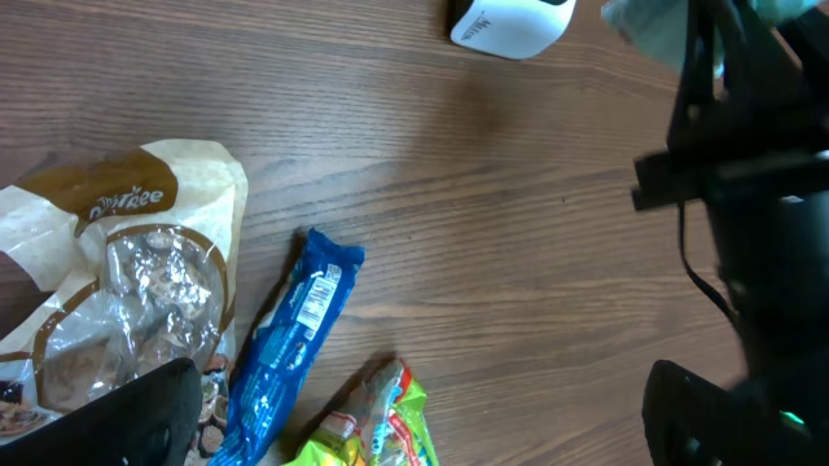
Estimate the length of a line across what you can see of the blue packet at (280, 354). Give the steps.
Physical size ~ 4.4 cm
Edge pixels: (253, 340), (308, 368)
Size in pixels = sqrt((308 - 253)**2 + (368 - 340)**2) = 62 px
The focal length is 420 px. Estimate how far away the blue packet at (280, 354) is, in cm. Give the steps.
Depth = focal length * physical size / size in pixels = 420 * 4.4 / 62 = 29.8 cm
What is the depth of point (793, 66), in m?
0.168
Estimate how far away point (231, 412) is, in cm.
29.0
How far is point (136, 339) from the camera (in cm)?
24.7
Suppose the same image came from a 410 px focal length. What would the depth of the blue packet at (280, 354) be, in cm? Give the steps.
Depth = focal length * physical size / size in pixels = 410 * 4.4 / 62 = 29.1 cm
